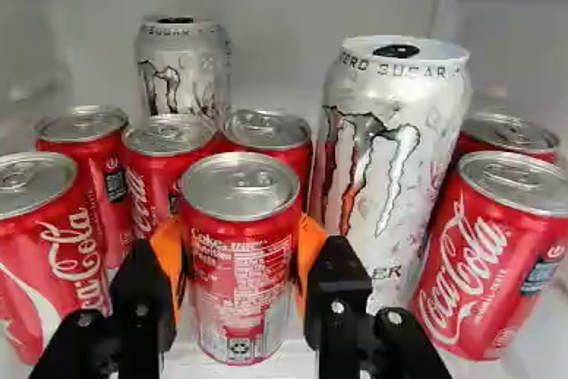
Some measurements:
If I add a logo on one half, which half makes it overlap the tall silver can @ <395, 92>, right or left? right
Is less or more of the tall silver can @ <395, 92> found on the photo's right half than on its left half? more
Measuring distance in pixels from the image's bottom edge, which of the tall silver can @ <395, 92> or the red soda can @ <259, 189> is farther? the tall silver can
